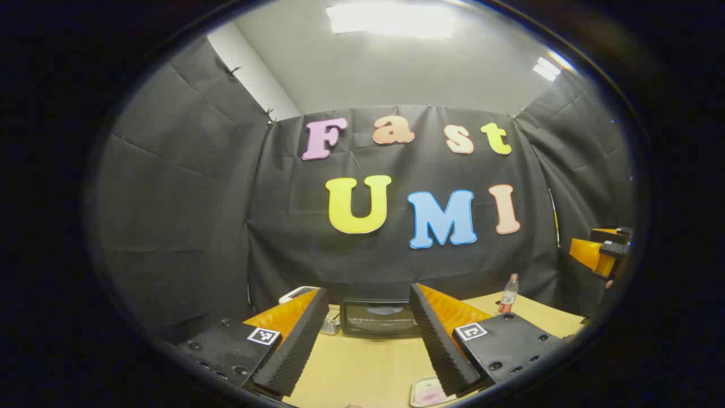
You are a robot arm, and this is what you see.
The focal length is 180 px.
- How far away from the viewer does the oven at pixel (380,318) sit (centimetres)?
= 52.3
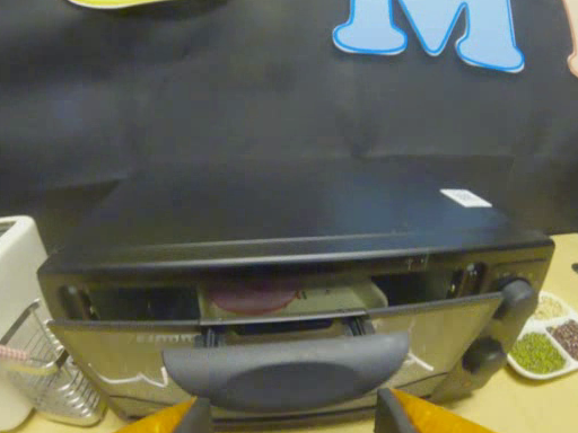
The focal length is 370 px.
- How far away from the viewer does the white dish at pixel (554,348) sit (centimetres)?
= 28.9
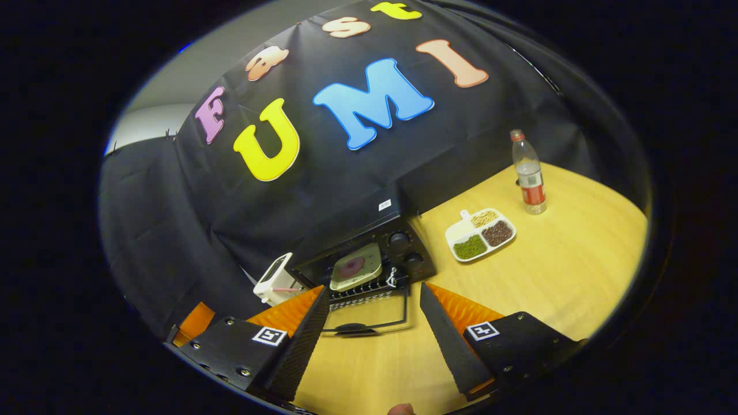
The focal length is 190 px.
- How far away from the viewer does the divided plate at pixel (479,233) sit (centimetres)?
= 39.6
